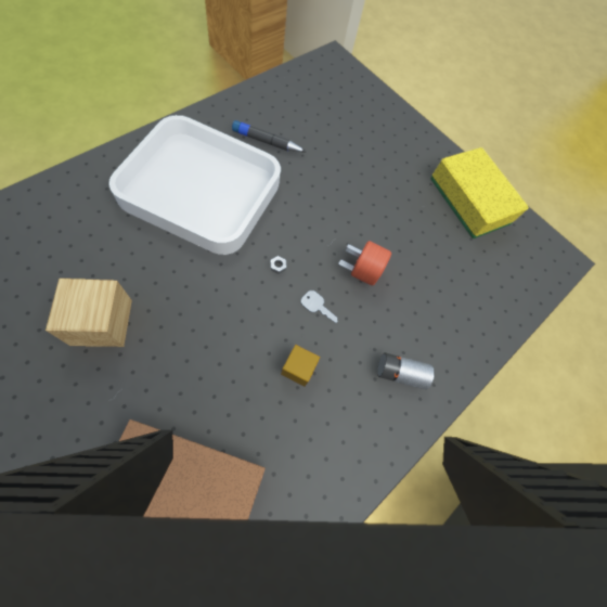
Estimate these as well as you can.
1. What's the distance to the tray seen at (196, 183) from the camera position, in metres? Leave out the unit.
0.448
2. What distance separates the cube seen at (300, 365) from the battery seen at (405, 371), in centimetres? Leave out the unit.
10.5
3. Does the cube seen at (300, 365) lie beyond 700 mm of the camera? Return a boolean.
False
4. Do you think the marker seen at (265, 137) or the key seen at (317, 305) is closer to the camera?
key
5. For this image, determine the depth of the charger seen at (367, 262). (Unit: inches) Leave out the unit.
15.5
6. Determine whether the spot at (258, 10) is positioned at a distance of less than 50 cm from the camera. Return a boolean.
False
